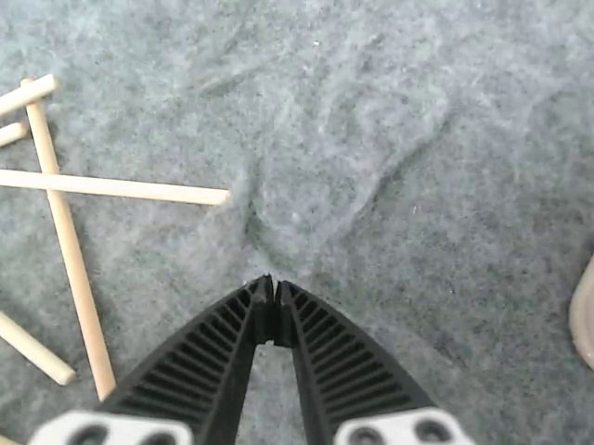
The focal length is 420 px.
The z-distance from the camera to pixel [393, 367] is 9.1 centimeters.
The z-distance from the camera to pixel [412, 162] is 14.6 centimeters.
The z-distance from the camera to pixel [185, 299] is 14.3 centimeters.
